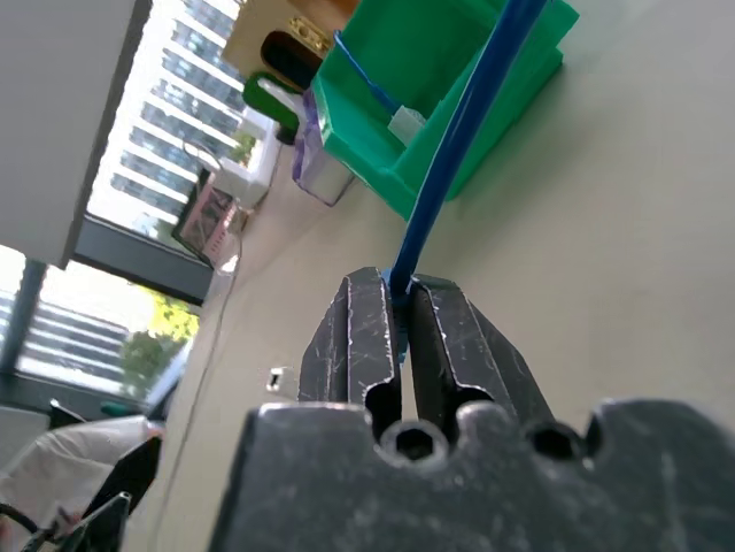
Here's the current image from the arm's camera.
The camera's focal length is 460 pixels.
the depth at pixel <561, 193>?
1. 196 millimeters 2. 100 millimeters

1. 196 millimeters

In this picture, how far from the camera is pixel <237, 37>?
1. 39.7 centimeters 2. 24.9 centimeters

1. 39.7 centimeters

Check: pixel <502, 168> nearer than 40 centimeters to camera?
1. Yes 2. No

1. Yes

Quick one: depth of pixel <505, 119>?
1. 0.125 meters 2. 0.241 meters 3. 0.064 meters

2. 0.241 meters

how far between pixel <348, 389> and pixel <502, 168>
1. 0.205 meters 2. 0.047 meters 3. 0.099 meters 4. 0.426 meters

1. 0.205 meters

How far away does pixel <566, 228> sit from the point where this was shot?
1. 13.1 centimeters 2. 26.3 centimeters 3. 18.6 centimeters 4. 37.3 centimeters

3. 18.6 centimeters

